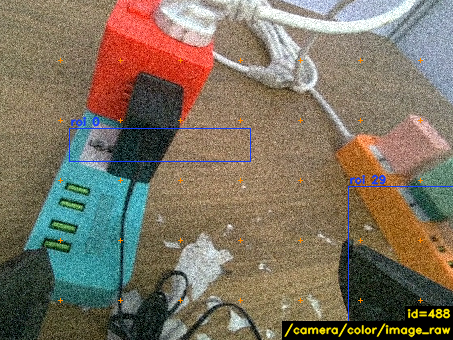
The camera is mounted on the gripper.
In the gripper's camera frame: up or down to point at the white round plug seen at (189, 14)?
up

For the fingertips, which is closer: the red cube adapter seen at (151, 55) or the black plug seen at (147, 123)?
the black plug

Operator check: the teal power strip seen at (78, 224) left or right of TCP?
left

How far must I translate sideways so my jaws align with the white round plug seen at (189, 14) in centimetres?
0.3 cm left

